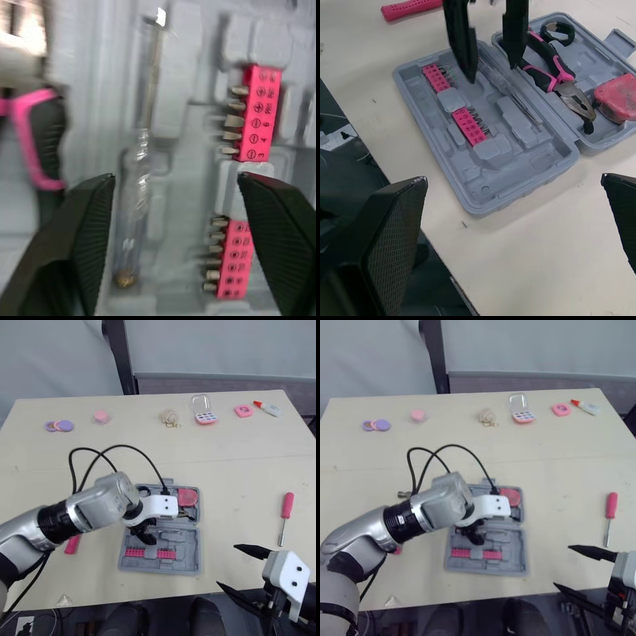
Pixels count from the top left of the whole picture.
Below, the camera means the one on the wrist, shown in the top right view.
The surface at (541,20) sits 13.7 inches from the camera.
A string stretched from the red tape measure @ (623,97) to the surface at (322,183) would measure 14.9 inches.
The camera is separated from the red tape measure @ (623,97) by 10.6 inches.
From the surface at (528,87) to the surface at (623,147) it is 4.7 inches.
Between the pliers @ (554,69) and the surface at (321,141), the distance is 39.2 inches.
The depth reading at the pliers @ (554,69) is 11.8 inches.
